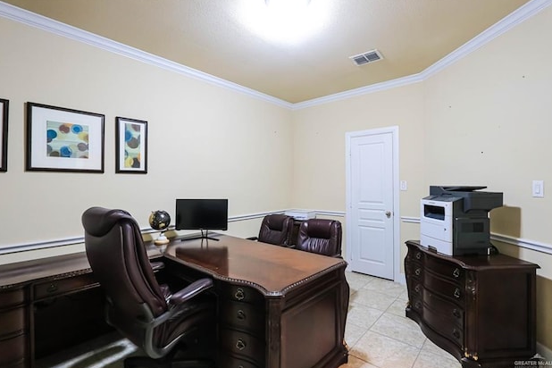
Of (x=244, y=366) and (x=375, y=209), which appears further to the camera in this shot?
(x=375, y=209)

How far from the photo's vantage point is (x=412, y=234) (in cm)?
341

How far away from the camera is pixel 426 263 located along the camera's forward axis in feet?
7.72

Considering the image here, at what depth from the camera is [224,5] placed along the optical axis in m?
2.02

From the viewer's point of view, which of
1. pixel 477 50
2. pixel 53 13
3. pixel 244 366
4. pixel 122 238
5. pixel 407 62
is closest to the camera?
pixel 122 238

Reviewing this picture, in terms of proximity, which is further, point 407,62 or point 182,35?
point 407,62

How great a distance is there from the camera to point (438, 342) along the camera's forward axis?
2180mm

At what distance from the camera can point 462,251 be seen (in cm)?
213

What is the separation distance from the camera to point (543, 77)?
1979 mm

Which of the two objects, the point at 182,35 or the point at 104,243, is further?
the point at 182,35

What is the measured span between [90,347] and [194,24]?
2.85 m

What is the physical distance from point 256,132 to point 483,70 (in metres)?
2.72

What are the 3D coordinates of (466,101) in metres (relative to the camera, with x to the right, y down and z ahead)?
(1.93, -0.83, 2.67)

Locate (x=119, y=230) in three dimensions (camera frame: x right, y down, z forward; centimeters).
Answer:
(-81, 24, 138)

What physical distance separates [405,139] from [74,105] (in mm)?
3639

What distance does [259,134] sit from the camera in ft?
13.2

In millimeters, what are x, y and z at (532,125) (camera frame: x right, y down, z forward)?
(2008, -457, 2054)

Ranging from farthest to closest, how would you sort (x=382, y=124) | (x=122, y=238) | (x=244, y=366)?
(x=382, y=124) → (x=244, y=366) → (x=122, y=238)

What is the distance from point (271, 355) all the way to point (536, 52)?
288 centimetres

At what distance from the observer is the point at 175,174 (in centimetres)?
304

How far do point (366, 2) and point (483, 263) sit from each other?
212 cm

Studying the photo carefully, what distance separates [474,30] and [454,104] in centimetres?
71

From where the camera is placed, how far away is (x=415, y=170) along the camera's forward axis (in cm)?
340
